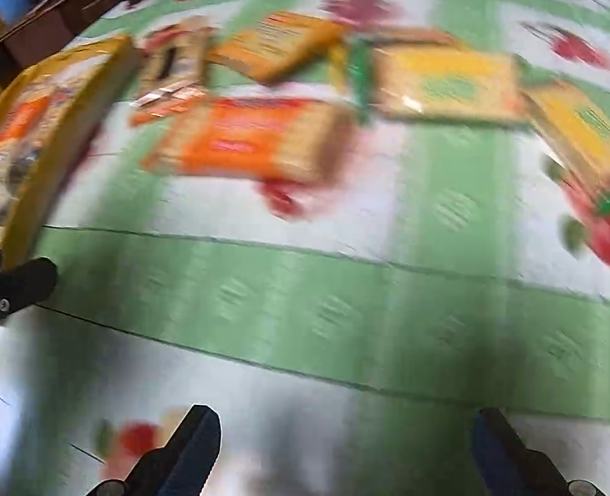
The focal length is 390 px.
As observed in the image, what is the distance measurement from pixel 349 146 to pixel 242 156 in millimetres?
61

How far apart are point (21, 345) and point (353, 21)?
35.7 cm

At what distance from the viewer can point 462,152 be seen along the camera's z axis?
0.204m

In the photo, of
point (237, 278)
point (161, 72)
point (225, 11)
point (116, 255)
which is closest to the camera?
point (237, 278)

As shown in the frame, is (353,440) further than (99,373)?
No

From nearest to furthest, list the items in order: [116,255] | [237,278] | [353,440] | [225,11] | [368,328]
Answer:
[353,440]
[368,328]
[237,278]
[116,255]
[225,11]

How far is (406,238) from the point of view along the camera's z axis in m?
0.182

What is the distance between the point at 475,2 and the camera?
12.13 inches

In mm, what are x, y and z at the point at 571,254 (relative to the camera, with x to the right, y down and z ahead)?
(129, -1, 160)

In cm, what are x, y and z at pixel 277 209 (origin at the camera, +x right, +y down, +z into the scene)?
(-1.4, -2.0, 20.4)

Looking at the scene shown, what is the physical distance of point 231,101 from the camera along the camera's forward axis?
0.232m

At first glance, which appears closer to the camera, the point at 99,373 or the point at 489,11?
the point at 99,373

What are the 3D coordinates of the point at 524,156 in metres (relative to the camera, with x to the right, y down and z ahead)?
(0.123, -0.057, 0.196)

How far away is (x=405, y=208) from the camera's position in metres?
0.190

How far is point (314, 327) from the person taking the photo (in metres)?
0.167

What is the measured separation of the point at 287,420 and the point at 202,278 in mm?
82

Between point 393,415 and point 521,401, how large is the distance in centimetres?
5.4

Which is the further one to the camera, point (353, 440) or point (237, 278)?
point (237, 278)

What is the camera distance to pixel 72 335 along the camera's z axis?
0.193 meters

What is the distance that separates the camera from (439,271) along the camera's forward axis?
16.9cm

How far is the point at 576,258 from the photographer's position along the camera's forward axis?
0.158 meters

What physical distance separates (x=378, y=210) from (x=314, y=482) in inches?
5.08

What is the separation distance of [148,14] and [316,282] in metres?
0.493
